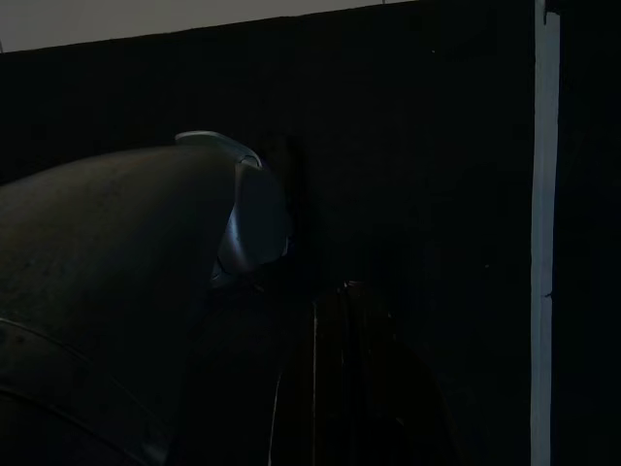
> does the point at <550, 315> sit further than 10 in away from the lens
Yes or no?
yes
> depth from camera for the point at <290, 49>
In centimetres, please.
around 53.7 cm
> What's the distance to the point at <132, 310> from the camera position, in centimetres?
around 10.9 cm
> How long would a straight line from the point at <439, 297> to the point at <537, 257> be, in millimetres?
around 144 mm
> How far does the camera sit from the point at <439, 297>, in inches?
around 22.5 in
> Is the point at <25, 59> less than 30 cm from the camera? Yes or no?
no
